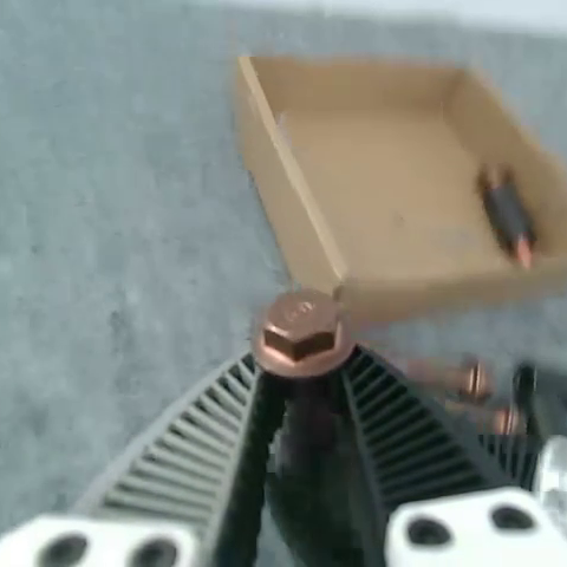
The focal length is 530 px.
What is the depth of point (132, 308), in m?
0.201
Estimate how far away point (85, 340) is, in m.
0.189
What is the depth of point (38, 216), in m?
0.217
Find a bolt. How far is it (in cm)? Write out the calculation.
Location: (300, 332)
Edges: (256, 356), (343, 315)
Span in the image = √((343 − 256)² + (356 − 315)²) = 96 px
Physical span ≈ 2.1 cm
Distance = focal length × physical span / span in the image = 530 × 2.1 / 96 = 11.6 cm
